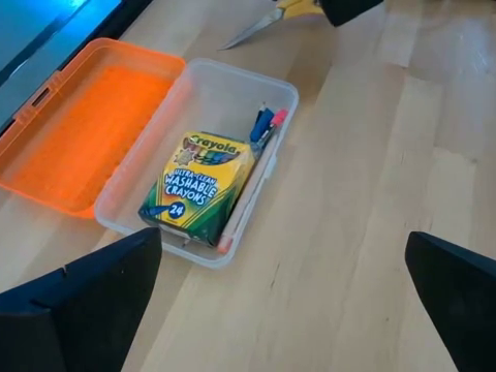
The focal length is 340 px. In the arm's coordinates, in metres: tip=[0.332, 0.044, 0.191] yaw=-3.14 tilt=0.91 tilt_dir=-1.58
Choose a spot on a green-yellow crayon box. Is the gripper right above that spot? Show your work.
Green-yellow crayon box: at (200, 180)
Going straight down, the gripper lands at: (263, 339)
Error right in the picture ~ -0.058 m
Error up in the picture ~ 0.127 m
Picture right, in the arm's axes = (cos(yaw), sin(yaw)) = (cos(-3.14), sin(-3.14)) = (-1.000, -0.002)
Picture up, in the arm's axes = (-sin(yaw), cos(yaw)) = (0.002, -1.000)
Move = error right * picture right + error up * picture up = -0.058 * (-1.000, -0.002) + 0.127 * (0.002, -1.000) = (0.058, -0.127) m
Target = tip + move = (0.332, 0.044) + (0.058, -0.127) = (0.390, -0.083) m
Distance to move = sqrt(0.058**2 + (-0.127)**2) = 0.140 m
Lined up (within 0.02 m)? 0.140 >= 0.02, so no
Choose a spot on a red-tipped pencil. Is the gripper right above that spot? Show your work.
Red-tipped pencil: at (242, 211)
Going straight down, the gripper lands at: (263, 339)
Error right in the picture ~ -0.020 m
Error up in the picture ~ 0.106 m
Picture right, in the arm's axes = (cos(yaw), sin(yaw)) = (cos(-3.14), sin(-3.14)) = (-1.000, -0.002)
Picture up, in the arm's axes = (-sin(yaw), cos(yaw)) = (0.002, -1.000)
Move = error right * picture right + error up * picture up = -0.020 * (-1.000, -0.002) + 0.106 * (0.002, -1.000) = (0.020, -0.106) m
Target = tip + move = (0.332, 0.044) + (0.020, -0.106) = (0.352, -0.062) m
Distance to move = sqrt(0.020**2 + (-0.106)**2) = 0.108 m
Lined up (within 0.02 m)? 0.108 >= 0.02, so no
